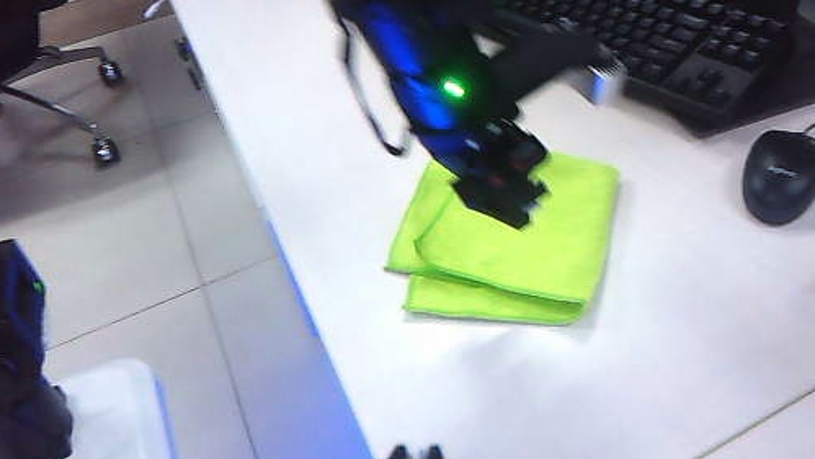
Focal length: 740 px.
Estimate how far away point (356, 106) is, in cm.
75.8
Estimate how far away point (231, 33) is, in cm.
88.2
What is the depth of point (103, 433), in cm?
48.1
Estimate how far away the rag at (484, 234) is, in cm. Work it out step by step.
Actual size: about 17.2 cm
Endpoints: (398, 228), (610, 243)
Size in the image = sqrt((610 - 398)^2 + (243 - 228)^2) = 213 px
Distance = focal length * actual size / size in the image = 740 * 17.2 / 213 = 59.8 cm
